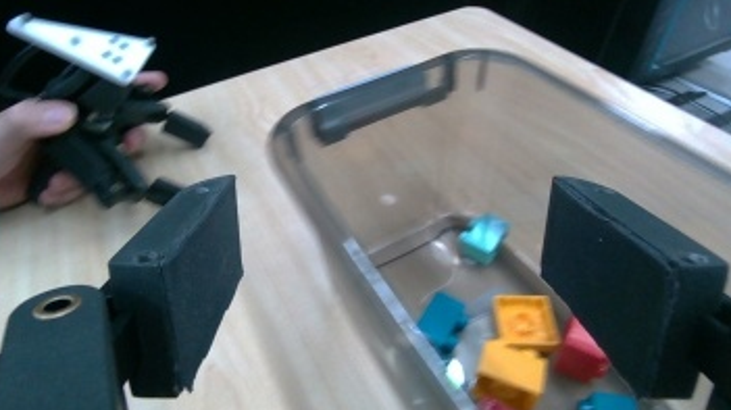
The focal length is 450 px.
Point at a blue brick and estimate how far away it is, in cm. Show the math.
Position in the image: (444, 319)
Opposite edges: (423, 314), (458, 332)
Apparent size = sqrt((458 - 423)^2 + (332 - 314)^2) = 39 px
True size: about 2.3 cm
Distance = focal length * true size / apparent size = 450 * 2.3 / 39 = 26.5 cm
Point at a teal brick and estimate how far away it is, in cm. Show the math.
Position in the image: (484, 238)
Opposite edges: (471, 258), (492, 215)
Apparent size = sqrt((492 - 471)^2 + (258 - 215)^2) = 48 px
True size: about 3.5 cm
Distance = focal length * true size / apparent size = 450 * 3.5 / 48 = 32.8 cm
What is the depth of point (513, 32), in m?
0.565
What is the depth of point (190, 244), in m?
0.075
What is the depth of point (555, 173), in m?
0.273
